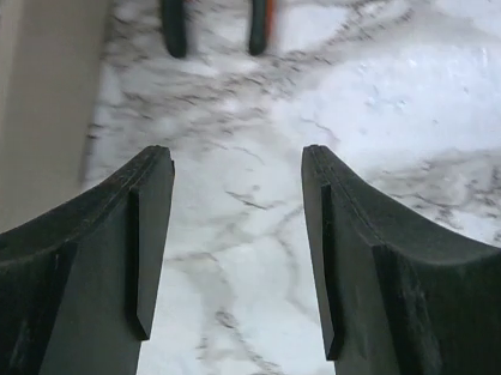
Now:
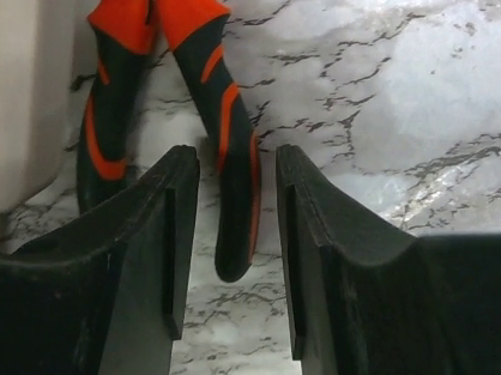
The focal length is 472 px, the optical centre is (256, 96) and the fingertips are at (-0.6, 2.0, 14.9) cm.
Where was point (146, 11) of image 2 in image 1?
out of view
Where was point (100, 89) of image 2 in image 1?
out of view
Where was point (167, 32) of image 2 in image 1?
out of view
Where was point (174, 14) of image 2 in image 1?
out of view
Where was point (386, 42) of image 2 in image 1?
out of view
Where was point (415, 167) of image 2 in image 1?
[353, 1]
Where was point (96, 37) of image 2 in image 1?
out of view
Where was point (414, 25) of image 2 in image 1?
out of view
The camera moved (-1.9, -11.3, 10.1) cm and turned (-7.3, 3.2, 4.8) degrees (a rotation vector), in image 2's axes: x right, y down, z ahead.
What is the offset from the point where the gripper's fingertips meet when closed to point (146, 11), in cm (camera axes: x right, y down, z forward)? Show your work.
In image 1: out of view, so can't triangulate
Depth ≈ 14.2 cm
Right of the camera = (x - centre x) × depth / focal length = (146 - 256) × 14.2 / 472 = -3.3 cm
Down from the camera = (y - centre y) × depth / focal length = (11 - 96) × 14.2 / 472 = -2.6 cm
Offset = (right, down, depth) - fingertips = (-3.3, -2.6, 14.2) - (-0.6, 2.0, 14.9) = (-2.7, -4.6, -0.7) cm
If I closed now, would that point be between the fingertips? no
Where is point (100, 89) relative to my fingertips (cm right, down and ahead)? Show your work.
In image 1: out of view, so can't triangulate
Depth ≈ 14.5 cm
Right of the camera = (x - centre x) × depth / focal length = (100 - 256) × 14.5 / 472 = -4.8 cm
Down from the camera = (y - centre y) × depth / focal length = (89 - 96) × 14.5 / 472 = -0.2 cm
Offset = (right, down, depth) - fingertips = (-4.8, -0.2, 14.5) - (-0.6, 2.0, 14.9) = (-4.2, -2.2, -0.4) cm
If I closed now, would that point be between the fingertips? maybe
